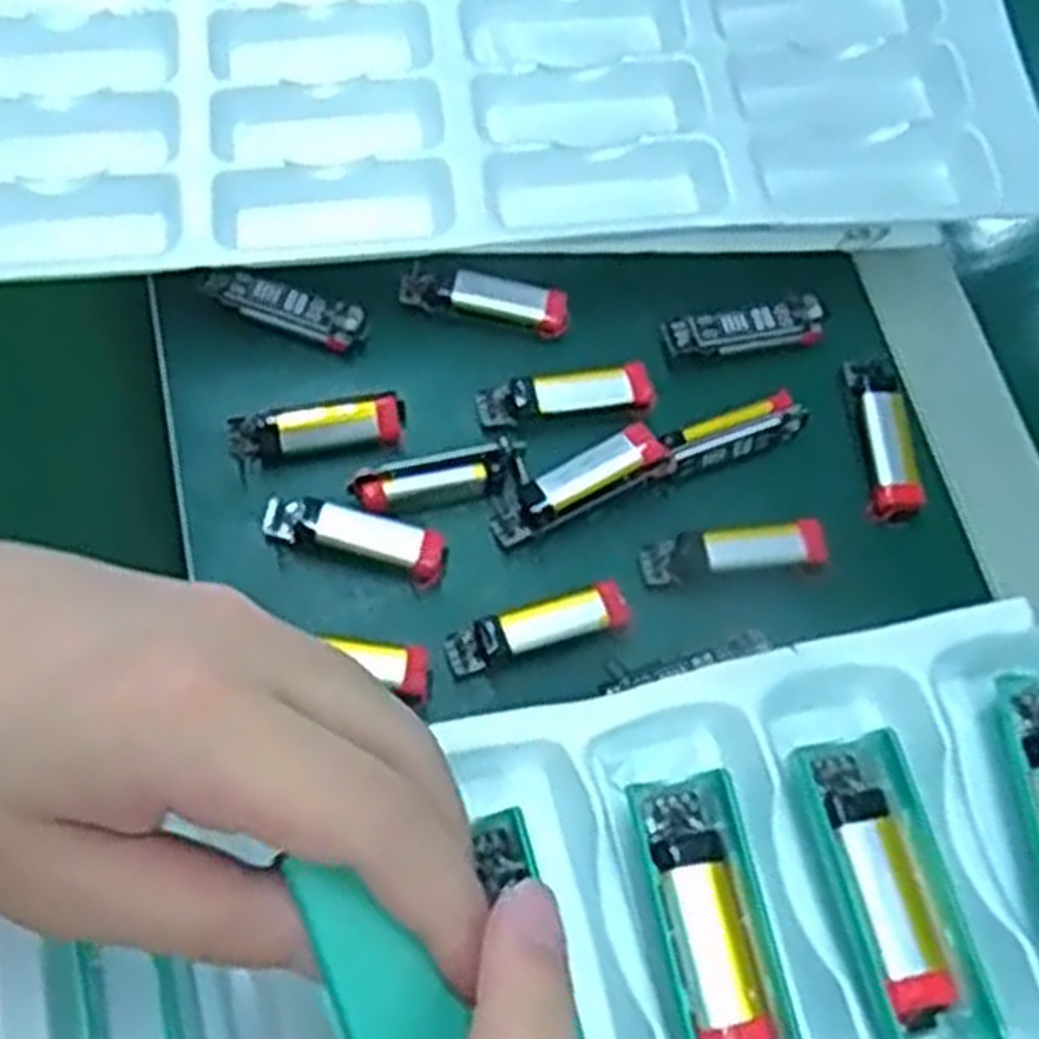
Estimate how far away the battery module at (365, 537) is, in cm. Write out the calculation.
Edges: (263, 511), (446, 564)
Physical size ≈ 7.1 cm
Size in pixels = √((446 - 263)² + (564 - 511)²) = 191 px
Focal length ≈ 1220 px
Depth = focal length × physical size / size in pixels = 1220 × 7.1 / 191 = 45.4 cm
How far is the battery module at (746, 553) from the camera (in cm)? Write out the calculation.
Edges: (640, 564), (826, 543)
Physical size ≈ 7.0 cm
Size in pixels = √((826 - 640)² + (564 - 543)²) = 187 px
Depth = focal length × physical size / size in pixels = 1220 × 7.0 / 187 = 45.7 cm
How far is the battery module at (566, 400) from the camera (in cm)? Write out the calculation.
Edges: (478, 411), (654, 386)
Physical size ≈ 7.0 cm
Size in pixels = √((654 - 478)² + (411 - 386)²) = 178 px
Depth = focal length × physical size / size in pixels = 1220 × 7.0 / 178 = 48.0 cm
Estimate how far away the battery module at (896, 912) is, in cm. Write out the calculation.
Edges: (846, 757), (935, 1026)
Physical size ≈ 7.5 cm
Size in pixels = √((935 - 846)² + (1026 - 757)²) = 283 px
Depth = focal length × physical size / size in pixels = 1220 × 7.5 / 283 = 32.3 cm
